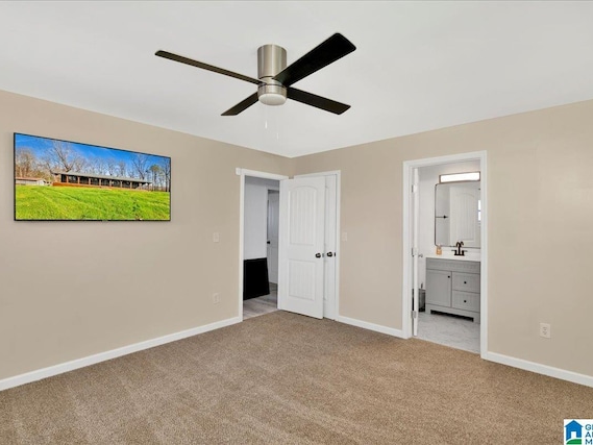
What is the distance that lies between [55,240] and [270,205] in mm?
4720

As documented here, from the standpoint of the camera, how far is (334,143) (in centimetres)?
421

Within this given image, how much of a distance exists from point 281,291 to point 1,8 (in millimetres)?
4237

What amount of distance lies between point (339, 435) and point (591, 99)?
3.34 meters

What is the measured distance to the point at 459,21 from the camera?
5.54 ft

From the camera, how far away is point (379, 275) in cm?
406

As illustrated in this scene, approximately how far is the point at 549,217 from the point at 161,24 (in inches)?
134

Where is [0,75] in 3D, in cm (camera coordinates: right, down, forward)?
(-216, -107, 234)

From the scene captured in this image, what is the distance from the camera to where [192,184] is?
3835 millimetres

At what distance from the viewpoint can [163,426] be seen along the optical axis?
6.96 feet

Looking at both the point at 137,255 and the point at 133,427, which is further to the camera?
the point at 137,255

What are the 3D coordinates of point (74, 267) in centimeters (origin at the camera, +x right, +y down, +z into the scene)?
(-205, 41, 295)

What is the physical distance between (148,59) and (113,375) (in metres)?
2.60

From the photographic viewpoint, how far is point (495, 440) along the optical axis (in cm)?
199

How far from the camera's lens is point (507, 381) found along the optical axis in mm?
2740

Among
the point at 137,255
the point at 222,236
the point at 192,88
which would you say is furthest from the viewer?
the point at 222,236

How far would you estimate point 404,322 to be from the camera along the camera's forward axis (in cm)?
380

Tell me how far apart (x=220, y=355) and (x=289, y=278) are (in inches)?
74.7

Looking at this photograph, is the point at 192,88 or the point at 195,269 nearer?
the point at 192,88

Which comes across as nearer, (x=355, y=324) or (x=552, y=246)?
(x=552, y=246)

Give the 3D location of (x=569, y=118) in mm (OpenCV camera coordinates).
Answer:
(2403, -918, 2813)

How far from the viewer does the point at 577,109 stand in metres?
2.78

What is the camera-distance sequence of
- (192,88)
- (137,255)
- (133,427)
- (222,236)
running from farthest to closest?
1. (222,236)
2. (137,255)
3. (192,88)
4. (133,427)
